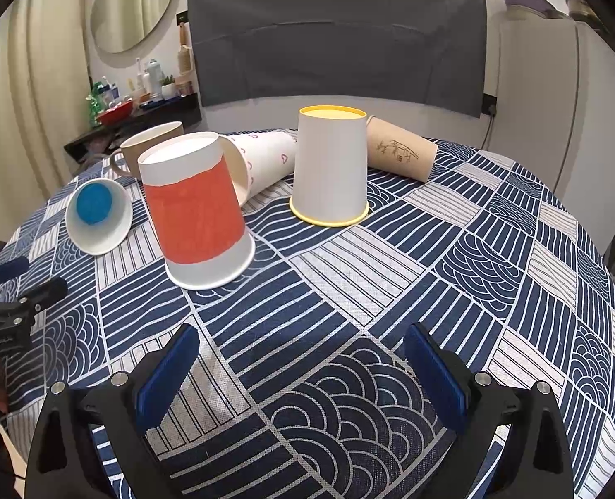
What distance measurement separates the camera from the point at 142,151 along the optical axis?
26.8 cm

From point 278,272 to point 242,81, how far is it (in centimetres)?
97.8

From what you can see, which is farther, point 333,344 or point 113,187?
point 113,187

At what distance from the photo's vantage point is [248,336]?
141mm

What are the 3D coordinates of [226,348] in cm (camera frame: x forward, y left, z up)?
(13.4, 4.7, -5.7)

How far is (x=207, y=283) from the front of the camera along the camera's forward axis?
0.543 ft

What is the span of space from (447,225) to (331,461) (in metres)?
0.217

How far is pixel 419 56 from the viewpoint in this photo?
2.180 ft

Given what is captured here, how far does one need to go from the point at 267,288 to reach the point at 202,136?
11.0 centimetres

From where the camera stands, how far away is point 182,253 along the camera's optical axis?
150 mm

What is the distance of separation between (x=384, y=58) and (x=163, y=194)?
952mm

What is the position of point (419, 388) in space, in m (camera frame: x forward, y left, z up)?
(0.112, -0.061, -0.074)

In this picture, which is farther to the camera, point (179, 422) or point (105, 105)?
point (105, 105)

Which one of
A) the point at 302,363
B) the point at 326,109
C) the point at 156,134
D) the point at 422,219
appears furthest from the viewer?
the point at 156,134

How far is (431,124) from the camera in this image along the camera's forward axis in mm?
832

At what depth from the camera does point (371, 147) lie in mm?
268

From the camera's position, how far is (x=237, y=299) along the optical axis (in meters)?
0.162

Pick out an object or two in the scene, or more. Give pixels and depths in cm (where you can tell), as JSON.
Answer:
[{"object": "orange-banded cup", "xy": [197, 211], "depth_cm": 13.7}, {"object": "kraft cup", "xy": [402, 149], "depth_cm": 25.7}, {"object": "heart-print cup", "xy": [264, 157], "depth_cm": 22.3}, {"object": "yellow-rimmed white cup", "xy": [330, 165], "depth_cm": 18.9}, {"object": "brown mug", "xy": [152, 147]}]
